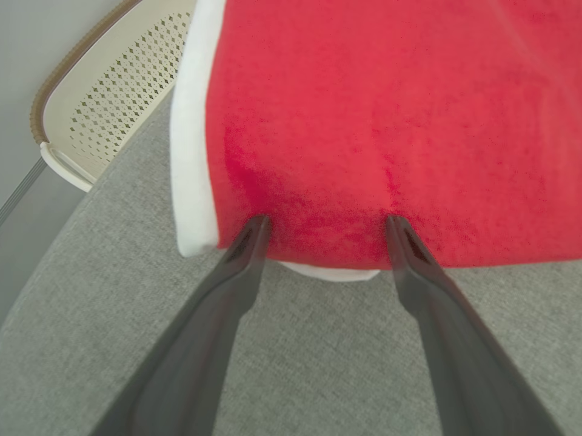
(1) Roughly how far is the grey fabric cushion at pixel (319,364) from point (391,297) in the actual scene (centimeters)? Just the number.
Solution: 4.0
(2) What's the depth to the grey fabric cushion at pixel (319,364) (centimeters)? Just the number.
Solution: 12.1
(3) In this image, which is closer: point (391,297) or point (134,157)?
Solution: point (391,297)
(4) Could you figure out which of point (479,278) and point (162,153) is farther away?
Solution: point (162,153)
